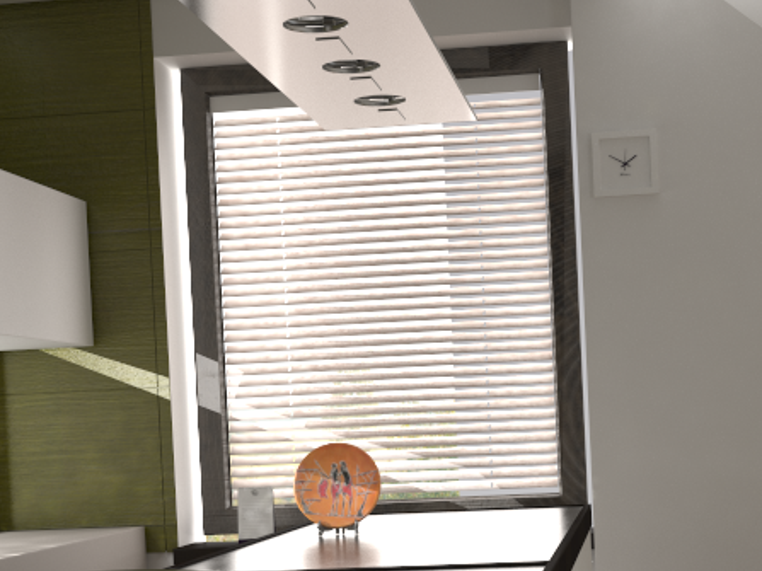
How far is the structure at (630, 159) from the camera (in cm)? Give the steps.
Edges: (592, 164), (660, 164)
Real size ≈ 19.0 cm
Size in pixels = 660 − 592 = 68 px
Focal length ≈ 1510 px
Distance = focal length × real size ÷ size in pixels = 1510 × 19.0 ÷ 68 = 421.9 cm
